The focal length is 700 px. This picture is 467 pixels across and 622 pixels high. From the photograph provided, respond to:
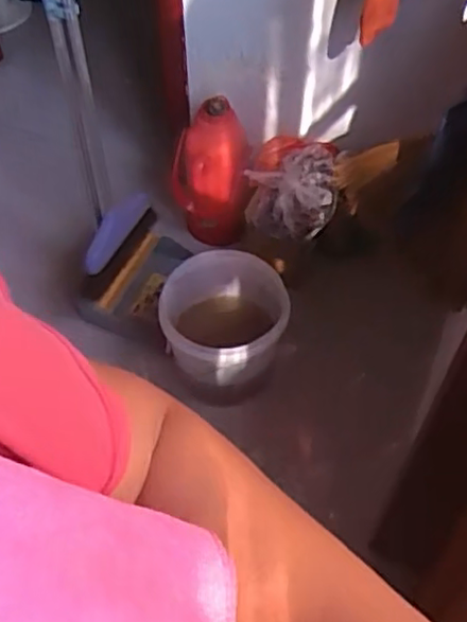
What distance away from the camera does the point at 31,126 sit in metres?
2.02

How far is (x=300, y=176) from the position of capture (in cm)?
153.9

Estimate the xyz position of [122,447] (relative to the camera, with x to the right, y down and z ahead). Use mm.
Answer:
(-52, 64, 340)

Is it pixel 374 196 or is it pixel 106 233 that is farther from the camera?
pixel 106 233

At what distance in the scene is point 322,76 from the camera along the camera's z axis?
145.8cm

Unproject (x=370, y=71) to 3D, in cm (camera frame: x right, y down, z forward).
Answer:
(28.9, -50.3, 142.6)

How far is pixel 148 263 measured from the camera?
168.8 centimetres

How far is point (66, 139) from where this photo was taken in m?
2.01

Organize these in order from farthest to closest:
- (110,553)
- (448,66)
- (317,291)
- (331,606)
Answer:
(317,291) → (448,66) → (331,606) → (110,553)

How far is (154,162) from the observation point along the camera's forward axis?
6.493 feet

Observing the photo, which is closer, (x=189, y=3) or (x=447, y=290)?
(x=447, y=290)

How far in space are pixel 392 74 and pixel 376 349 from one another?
0.60m

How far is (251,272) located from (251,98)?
0.44m

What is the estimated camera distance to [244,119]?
5.489 ft

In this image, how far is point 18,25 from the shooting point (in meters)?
2.22

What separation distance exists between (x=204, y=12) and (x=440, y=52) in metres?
0.51

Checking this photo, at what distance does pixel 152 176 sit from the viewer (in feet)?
6.55

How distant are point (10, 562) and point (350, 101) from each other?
4.688 feet

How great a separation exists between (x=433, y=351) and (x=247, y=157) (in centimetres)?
59.1

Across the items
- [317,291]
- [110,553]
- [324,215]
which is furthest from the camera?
[317,291]

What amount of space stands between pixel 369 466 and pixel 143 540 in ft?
4.46

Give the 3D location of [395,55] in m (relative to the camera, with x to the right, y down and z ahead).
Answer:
(0.326, -0.515, 1.363)

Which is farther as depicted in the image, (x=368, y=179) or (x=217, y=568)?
(x=368, y=179)
